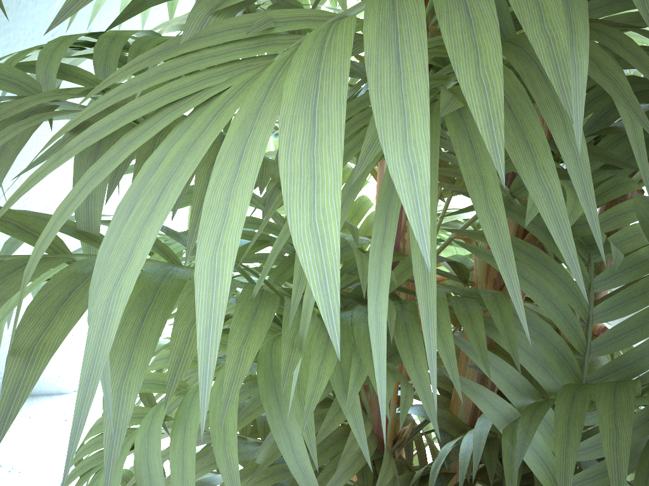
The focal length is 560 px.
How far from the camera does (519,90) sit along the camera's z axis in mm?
201

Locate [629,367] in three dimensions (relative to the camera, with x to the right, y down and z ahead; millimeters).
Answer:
(171, 70, 315)

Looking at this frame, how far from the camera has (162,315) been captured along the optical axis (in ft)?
0.66

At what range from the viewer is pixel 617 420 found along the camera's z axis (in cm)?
22

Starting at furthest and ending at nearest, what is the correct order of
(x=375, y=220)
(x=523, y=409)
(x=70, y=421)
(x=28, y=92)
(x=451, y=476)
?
1. (x=70, y=421)
2. (x=451, y=476)
3. (x=523, y=409)
4. (x=28, y=92)
5. (x=375, y=220)

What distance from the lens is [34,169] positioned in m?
1.32

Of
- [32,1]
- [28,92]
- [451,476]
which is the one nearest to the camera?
[28,92]

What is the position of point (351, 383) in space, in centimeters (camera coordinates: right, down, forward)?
(1, 6, 25)

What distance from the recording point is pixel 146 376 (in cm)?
29

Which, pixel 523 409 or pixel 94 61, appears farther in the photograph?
pixel 523 409

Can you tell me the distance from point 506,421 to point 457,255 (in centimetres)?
28

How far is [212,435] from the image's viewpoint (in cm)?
23

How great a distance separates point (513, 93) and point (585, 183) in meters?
0.04

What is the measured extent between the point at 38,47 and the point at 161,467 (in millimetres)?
199

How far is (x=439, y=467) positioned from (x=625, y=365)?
0.41 feet

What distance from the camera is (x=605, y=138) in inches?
13.8

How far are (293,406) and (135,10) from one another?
0.66 ft

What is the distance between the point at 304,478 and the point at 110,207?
4.51ft

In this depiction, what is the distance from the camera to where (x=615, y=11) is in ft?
1.17

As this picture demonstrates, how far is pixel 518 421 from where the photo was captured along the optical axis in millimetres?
266

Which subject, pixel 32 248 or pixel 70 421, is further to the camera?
pixel 70 421

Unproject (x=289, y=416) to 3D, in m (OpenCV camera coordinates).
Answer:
(-0.02, 0.08, 0.25)
